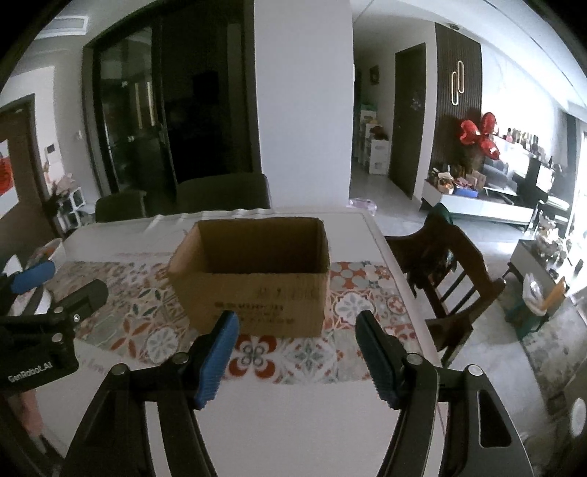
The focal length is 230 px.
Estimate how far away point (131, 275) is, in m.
0.497
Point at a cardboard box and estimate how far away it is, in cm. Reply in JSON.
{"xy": [249, 284], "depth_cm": 28.7}
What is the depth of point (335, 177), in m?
1.464
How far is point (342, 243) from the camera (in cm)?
58.8
